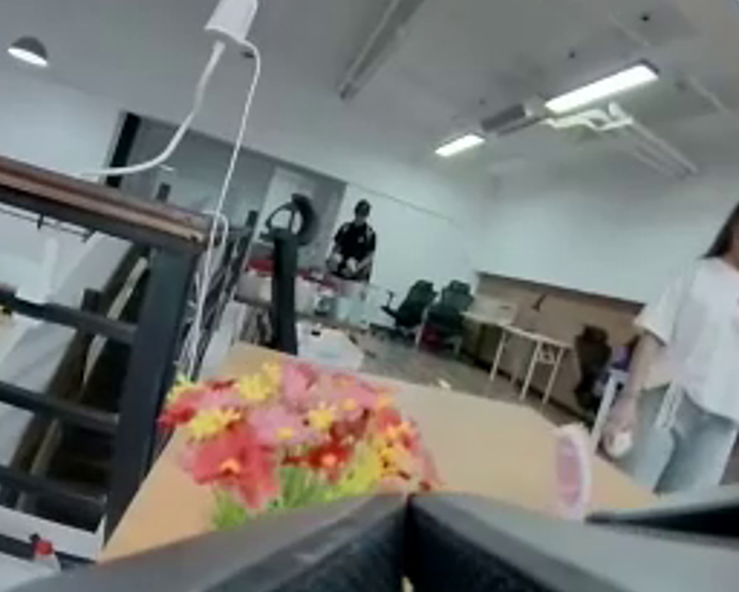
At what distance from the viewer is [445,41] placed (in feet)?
12.36

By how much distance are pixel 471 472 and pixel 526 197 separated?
534.1 cm

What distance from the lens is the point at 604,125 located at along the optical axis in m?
3.14

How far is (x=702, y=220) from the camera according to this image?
10.774 feet

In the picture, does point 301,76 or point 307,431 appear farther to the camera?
point 301,76

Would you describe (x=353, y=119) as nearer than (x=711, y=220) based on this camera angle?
No

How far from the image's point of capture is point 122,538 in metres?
0.30

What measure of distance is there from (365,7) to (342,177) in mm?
2030

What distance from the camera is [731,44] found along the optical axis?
1.12 m

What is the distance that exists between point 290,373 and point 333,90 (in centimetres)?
542.9

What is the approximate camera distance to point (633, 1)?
2360 mm

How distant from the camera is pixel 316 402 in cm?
23.7

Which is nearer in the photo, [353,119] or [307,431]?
[307,431]

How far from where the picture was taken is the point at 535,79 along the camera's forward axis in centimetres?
386.8

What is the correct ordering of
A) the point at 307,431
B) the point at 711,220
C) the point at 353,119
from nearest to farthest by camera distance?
1. the point at 307,431
2. the point at 711,220
3. the point at 353,119

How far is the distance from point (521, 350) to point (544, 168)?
7.714 ft

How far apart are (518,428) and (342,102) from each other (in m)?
4.99

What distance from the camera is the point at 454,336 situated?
5.33 metres

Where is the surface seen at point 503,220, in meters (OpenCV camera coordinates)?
(1.813, -1.013, 5.654)

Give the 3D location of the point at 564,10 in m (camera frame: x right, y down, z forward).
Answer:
(1.490, -2.207, 2.782)

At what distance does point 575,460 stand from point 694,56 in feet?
12.28

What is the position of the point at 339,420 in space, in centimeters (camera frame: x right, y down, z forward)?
(-1.7, 7.1, 24.4)

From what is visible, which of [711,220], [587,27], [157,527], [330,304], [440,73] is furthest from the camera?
[440,73]
